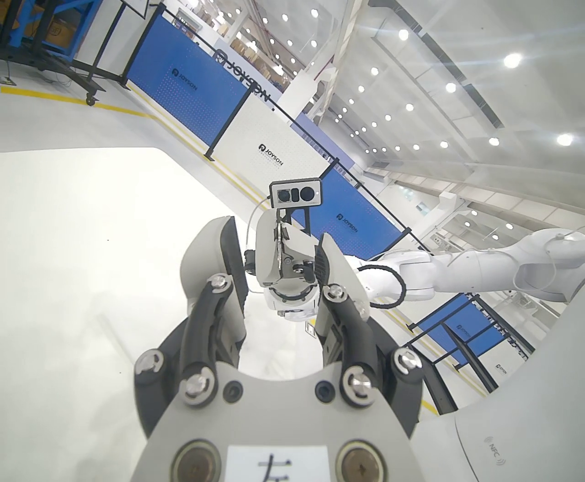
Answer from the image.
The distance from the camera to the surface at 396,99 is 466.2 centimetres.
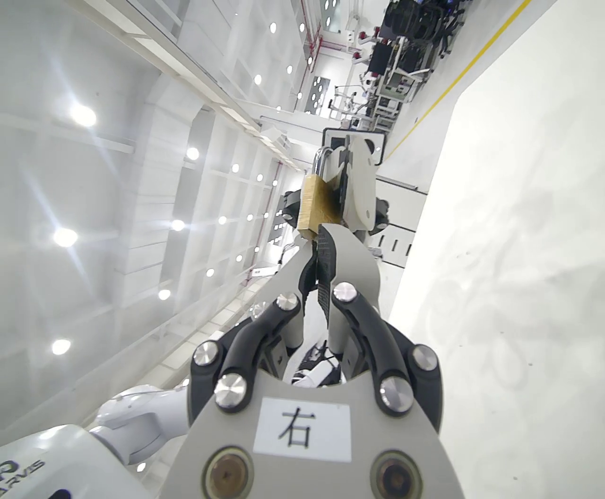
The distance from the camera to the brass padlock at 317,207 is 11.8 centimetres.
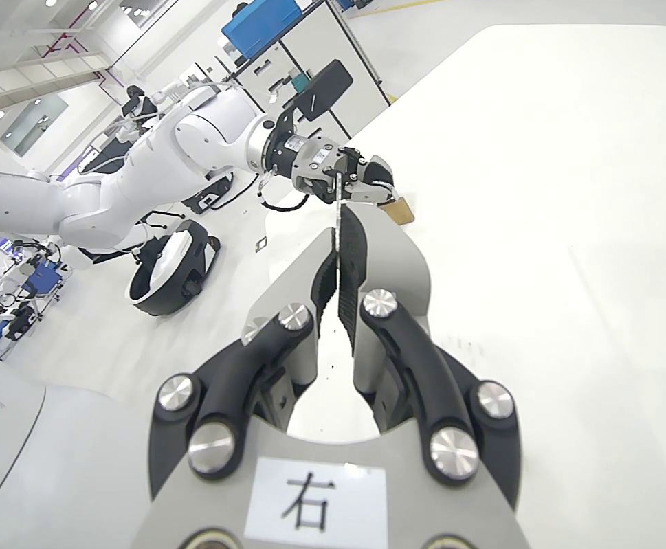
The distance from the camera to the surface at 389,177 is 40.0 centimetres.
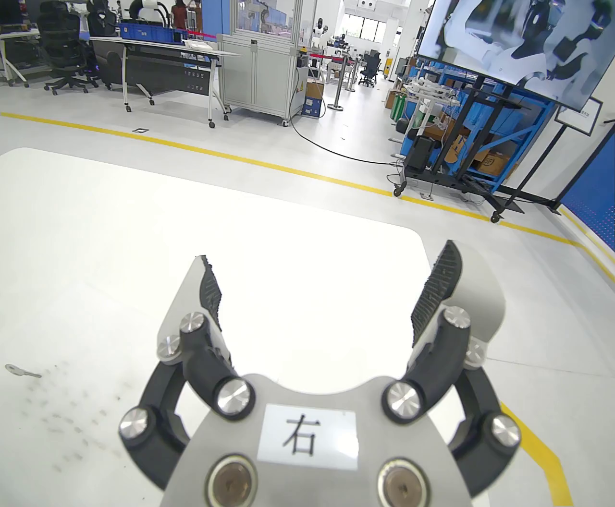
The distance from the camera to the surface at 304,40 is 274.9 centimetres.
